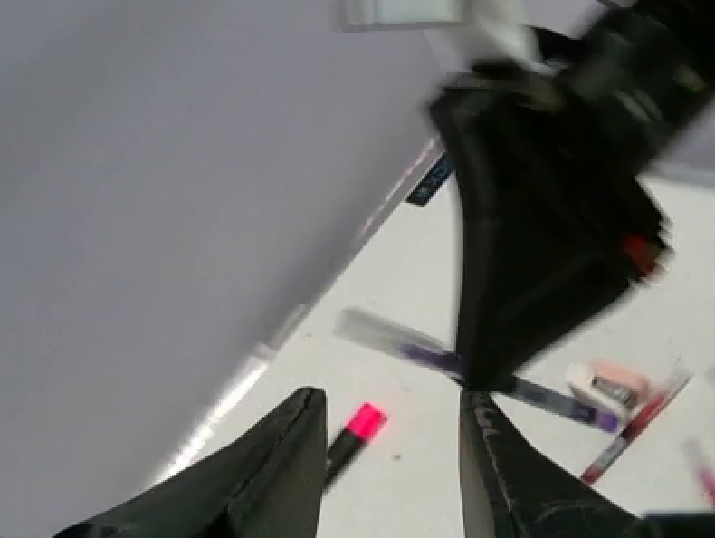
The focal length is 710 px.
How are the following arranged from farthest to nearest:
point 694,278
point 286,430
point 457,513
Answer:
point 694,278 > point 457,513 > point 286,430

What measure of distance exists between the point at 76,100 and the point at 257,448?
594mm

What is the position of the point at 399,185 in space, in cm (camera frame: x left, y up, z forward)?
(-5.5, 10.5, 91.9)

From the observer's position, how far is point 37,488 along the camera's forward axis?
2.281 ft

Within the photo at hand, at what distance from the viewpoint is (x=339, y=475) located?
0.67 m

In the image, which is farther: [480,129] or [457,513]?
[457,513]

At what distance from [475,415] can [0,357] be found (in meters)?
0.62

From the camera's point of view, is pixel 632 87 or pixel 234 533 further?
pixel 632 87

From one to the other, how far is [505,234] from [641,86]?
72mm

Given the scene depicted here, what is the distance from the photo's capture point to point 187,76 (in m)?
0.69

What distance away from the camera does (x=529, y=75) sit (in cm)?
24.7

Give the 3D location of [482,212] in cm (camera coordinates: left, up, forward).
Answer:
(-4.7, 2.1, 26.6)

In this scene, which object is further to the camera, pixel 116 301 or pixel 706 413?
pixel 116 301

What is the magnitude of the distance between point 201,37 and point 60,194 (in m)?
0.20

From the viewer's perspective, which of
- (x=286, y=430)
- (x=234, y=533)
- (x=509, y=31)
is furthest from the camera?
(x=509, y=31)

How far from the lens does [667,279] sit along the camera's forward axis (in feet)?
2.11

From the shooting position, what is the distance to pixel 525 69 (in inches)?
9.78

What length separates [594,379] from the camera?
58.6 cm

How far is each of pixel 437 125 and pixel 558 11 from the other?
0.52m

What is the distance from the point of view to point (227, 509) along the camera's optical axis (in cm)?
8.3

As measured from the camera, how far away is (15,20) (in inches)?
23.06

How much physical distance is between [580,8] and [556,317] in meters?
0.53

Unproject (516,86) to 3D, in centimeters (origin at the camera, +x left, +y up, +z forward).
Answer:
(-5.5, 6.3, 24.6)
